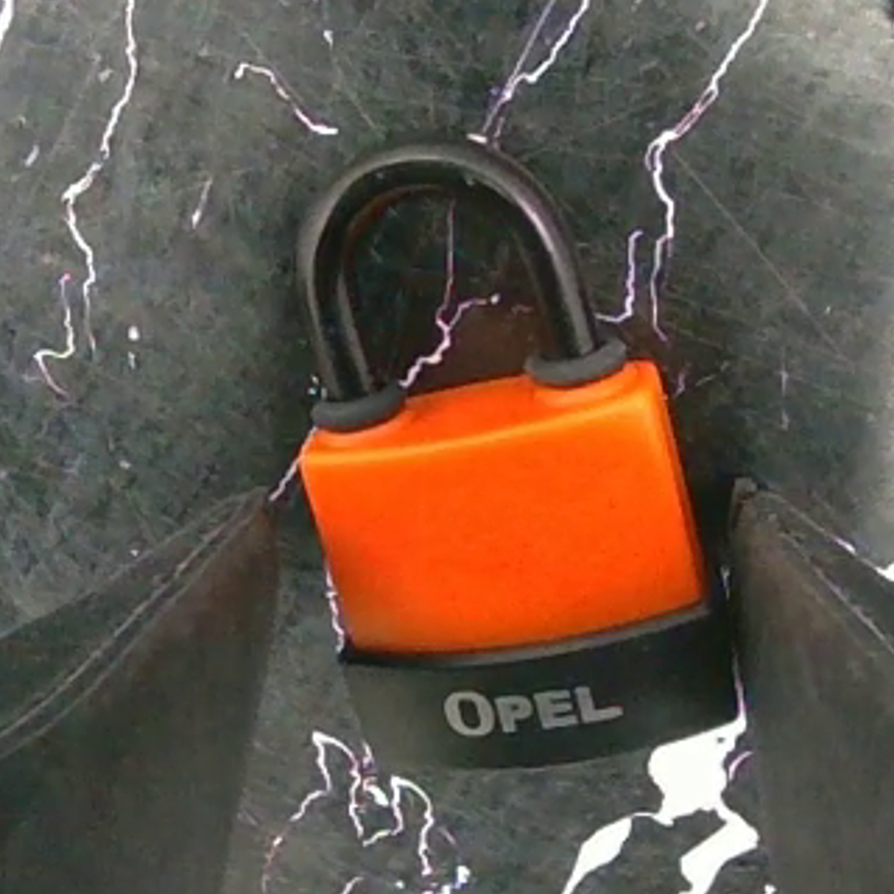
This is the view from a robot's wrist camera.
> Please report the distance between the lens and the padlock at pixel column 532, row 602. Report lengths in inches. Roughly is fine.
5 in.
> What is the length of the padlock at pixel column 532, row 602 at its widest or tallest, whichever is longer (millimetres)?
71 mm.
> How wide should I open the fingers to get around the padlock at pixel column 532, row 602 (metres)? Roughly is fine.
0.04 m.
